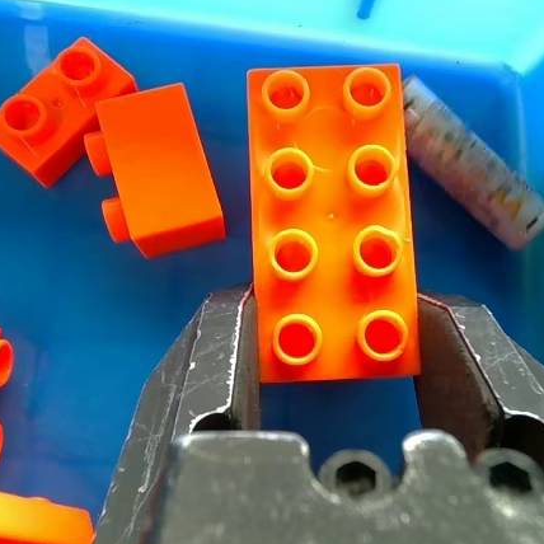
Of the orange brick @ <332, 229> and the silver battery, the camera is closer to the orange brick.
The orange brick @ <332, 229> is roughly 2.9 centimeters across.
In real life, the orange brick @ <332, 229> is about 5.9 centimeters long.
